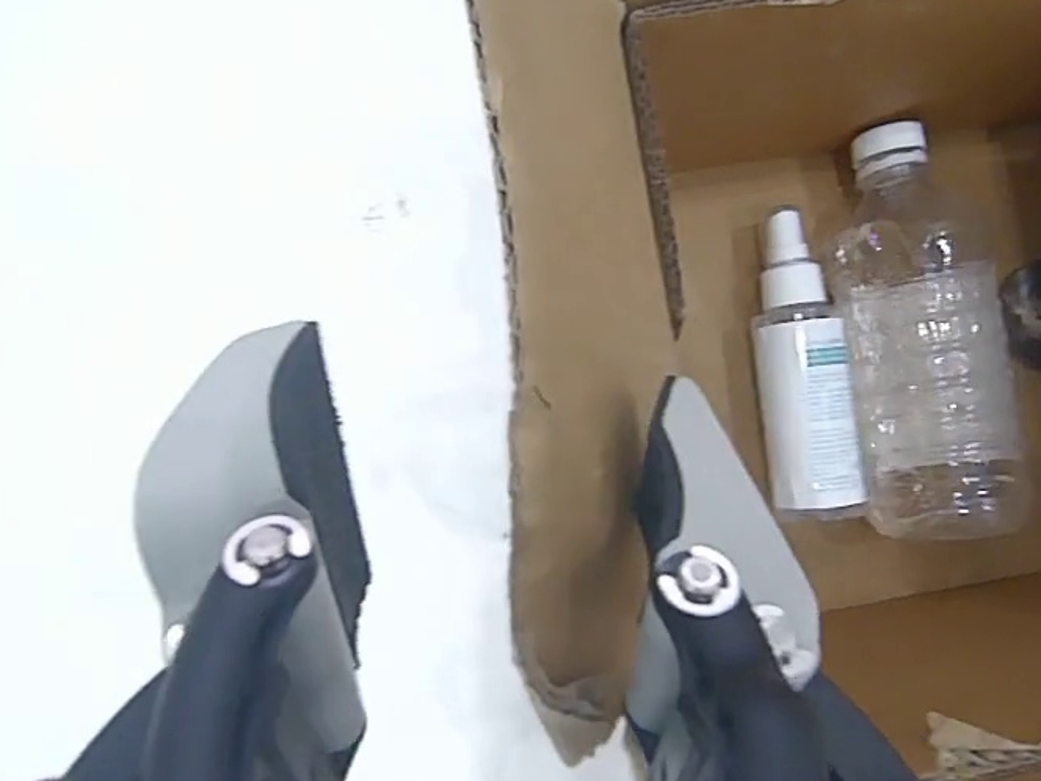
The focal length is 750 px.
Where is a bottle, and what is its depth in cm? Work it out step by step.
Location: (801, 336)
Edge pixels: (781, 209), (821, 517)
Span in the image = sqrt((821 - 781)**2 + (517 - 209)**2) = 311 px
Physical span ~ 12.6 cm
Depth = focal length * physical span / span in the image = 750 * 12.6 / 311 = 30.4 cm
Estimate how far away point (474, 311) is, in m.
0.34
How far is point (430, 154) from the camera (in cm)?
33.5
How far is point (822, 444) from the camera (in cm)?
29.2
